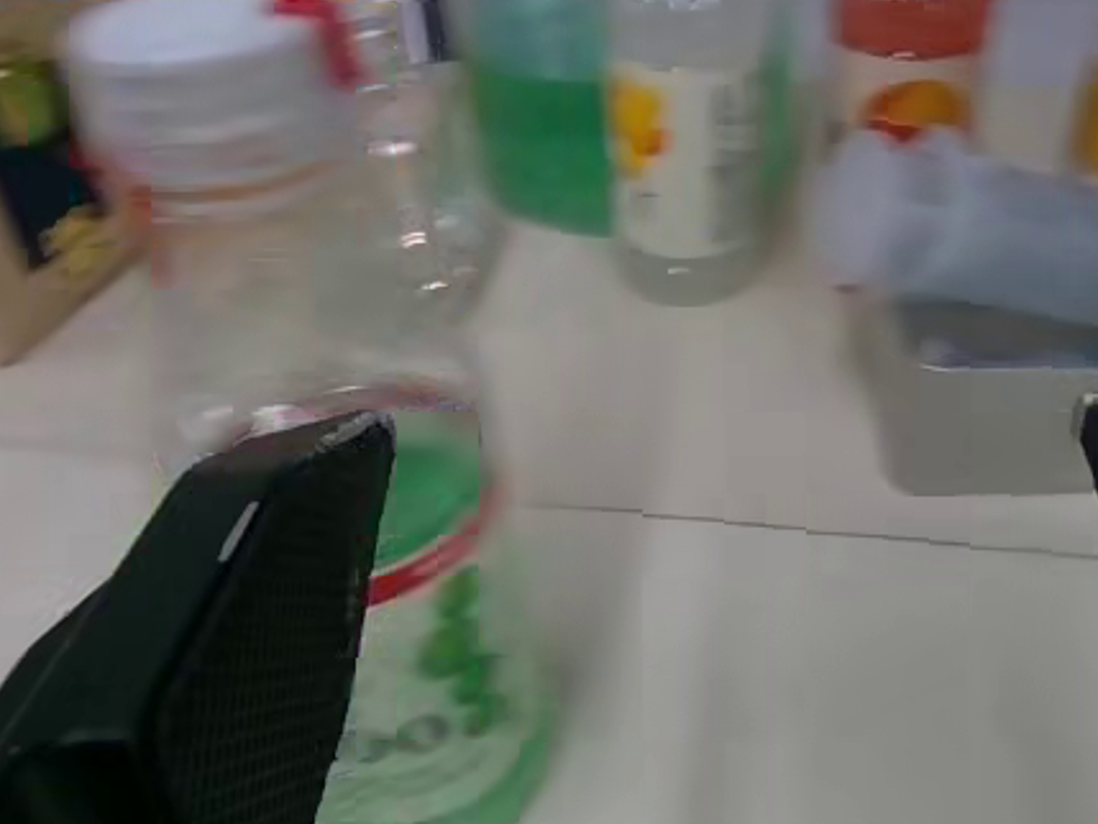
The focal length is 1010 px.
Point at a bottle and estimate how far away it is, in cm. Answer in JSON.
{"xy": [689, 95], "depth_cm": 37.2}
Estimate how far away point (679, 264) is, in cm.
40.8
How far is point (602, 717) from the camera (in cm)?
26.3
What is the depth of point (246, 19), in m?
0.135
